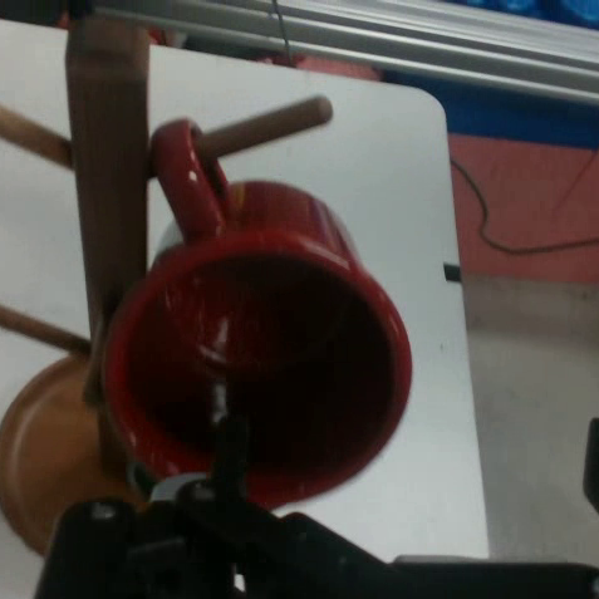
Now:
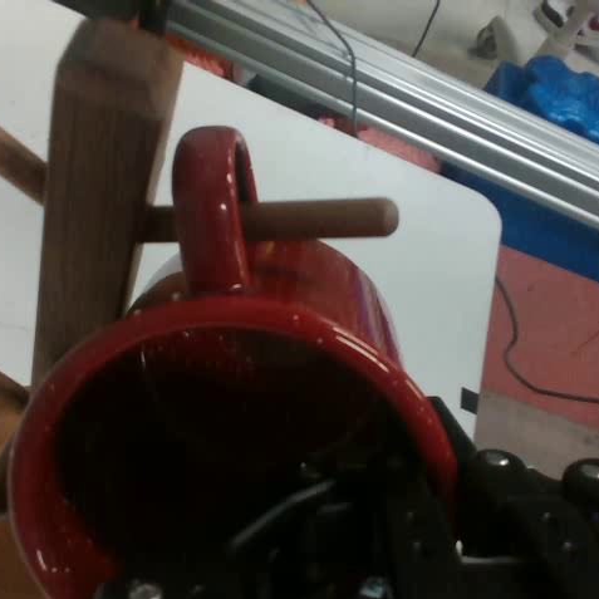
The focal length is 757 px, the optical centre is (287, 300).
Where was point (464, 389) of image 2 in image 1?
[445, 264]
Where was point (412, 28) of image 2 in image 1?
out of view
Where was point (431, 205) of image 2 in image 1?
[378, 111]
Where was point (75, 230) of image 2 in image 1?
[101, 181]
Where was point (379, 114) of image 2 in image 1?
[311, 41]
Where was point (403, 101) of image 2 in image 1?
[330, 22]
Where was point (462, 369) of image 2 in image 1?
[441, 247]
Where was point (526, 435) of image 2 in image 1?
[525, 305]
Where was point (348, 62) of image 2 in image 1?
out of view
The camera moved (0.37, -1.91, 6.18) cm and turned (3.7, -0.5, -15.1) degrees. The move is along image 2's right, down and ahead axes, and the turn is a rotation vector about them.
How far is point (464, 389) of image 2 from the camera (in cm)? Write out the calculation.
Match in image 1: (445, 264)
Lens distortion: small
Corrected for the turn = (445, 264) rotated by (-3.7, 0.5, 15.1) degrees = (449, 356)
Parallax in y = 356 - 389 = -33 px
Pixels from centre = 356 - 300 = 56 px
Depth = (focal length * move down - pixels from centre * move ahead) / parallax = (757 * (-1.91) - 56 * 6.18) / (-33) = (-1445.87 - 346.08) / (-33) = -1791.95 / (-33) = 54.3 cm
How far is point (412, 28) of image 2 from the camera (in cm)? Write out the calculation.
Match in image 1: out of view, so can't triangulate
Depth by eye ≈ 195.2 cm
